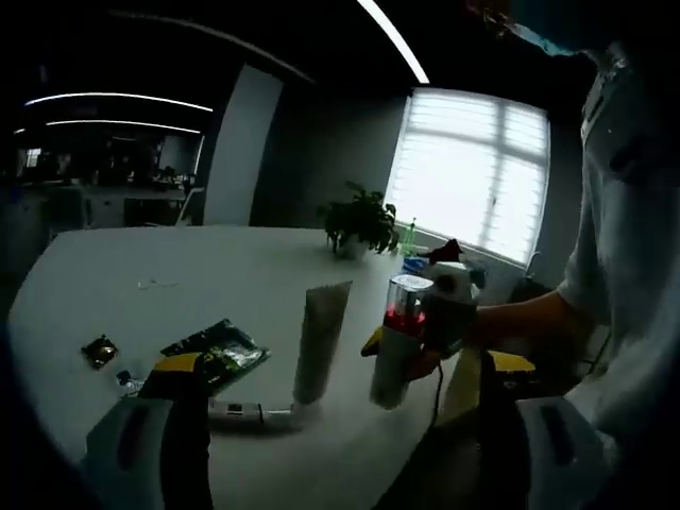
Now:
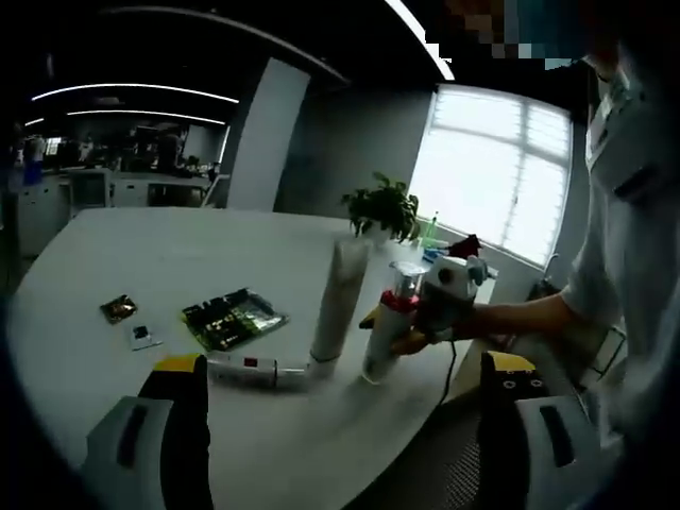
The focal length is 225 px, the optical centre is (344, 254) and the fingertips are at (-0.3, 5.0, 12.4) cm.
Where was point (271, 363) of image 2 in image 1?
[255, 407]
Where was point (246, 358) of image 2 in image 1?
[230, 404]
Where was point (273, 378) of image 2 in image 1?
[259, 421]
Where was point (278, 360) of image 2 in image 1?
[262, 403]
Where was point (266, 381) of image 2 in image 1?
[253, 424]
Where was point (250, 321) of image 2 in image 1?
[230, 359]
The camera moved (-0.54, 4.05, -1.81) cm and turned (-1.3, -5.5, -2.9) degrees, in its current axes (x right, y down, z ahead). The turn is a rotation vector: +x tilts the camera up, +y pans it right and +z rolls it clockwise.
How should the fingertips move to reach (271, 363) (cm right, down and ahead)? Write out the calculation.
Match in image 1: (255, 407)
Lens distortion: too large to triangulate
Depth ~ 22.9 cm
Right of the camera ~ -8.4 cm
Down from the camera ~ 12.7 cm
Offset = (right, down, depth) - fingertips = (-8.4, 12.7, 22.9) - (-0.3, 5.0, 12.4) = (-8.1, 7.7, 10.5) cm
Between the fingers? no
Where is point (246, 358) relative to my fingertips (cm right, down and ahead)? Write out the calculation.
Match in image 1: (230, 404)
Lens distortion: too large to triangulate
Depth ~ 22.2 cm
Right of the camera ~ -11.3 cm
Down from the camera ~ 12.0 cm
Offset = (right, down, depth) - fingertips = (-11.3, 12.0, 22.2) - (-0.3, 5.0, 12.4) = (-11.0, 7.0, 9.8) cm
Between the fingers? no
